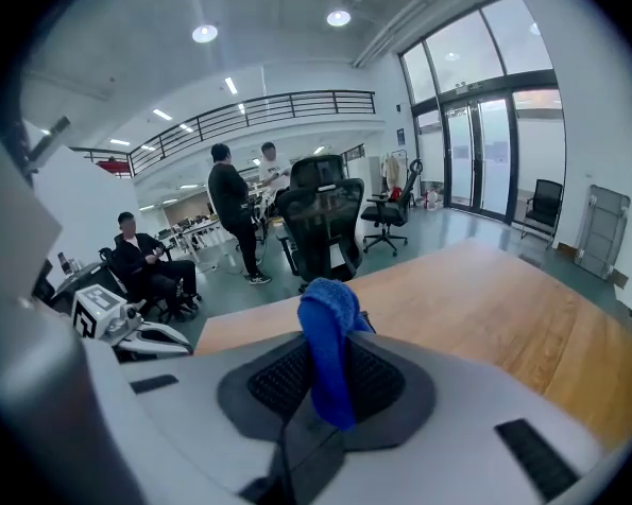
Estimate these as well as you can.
| depth of point column 200, row 318 (feet) | 5.1 |
| more remote of point column 235, row 306 and point column 385, row 151 | point column 385, row 151 |
| 3D dist point column 200, row 318 to point column 235, row 306 (feet) | 1.5 |
| Euclidean point column 395, row 277–point column 228, row 265 (feet) | 9.6 |
| camera-to-point column 454, row 141 distance (feet) | 8.0 |
| measured depth of point column 228, row 265 (feet) | 9.0 |
